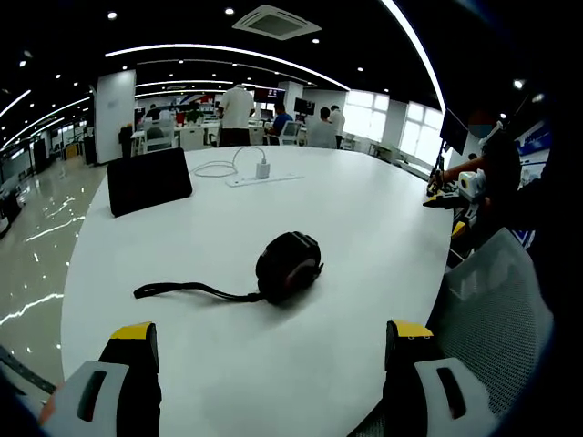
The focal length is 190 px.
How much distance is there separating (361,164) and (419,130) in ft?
14.95

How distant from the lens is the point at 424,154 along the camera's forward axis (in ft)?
12.20

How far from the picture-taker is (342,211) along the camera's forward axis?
510mm

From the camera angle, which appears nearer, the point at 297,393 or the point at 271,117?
the point at 297,393

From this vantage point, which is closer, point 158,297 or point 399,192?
point 158,297

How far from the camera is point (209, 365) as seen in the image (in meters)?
0.16

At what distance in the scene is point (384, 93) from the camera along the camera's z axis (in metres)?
4.00

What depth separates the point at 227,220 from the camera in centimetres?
40.1

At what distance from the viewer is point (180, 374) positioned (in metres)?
0.14

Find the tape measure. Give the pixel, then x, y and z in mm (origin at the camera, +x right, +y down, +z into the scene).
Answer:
[289, 266], at (11, 39, 215)

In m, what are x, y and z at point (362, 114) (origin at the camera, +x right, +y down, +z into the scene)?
(2.601, -3.687, 4.880)

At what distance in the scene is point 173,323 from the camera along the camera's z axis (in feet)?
0.64

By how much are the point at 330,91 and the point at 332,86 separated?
351 millimetres

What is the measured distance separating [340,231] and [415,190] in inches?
36.06

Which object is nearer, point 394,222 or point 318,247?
point 318,247

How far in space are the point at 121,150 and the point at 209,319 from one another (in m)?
5.41

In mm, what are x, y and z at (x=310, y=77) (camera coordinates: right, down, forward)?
(994, -4961, 4750)

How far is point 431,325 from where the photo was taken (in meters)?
0.23
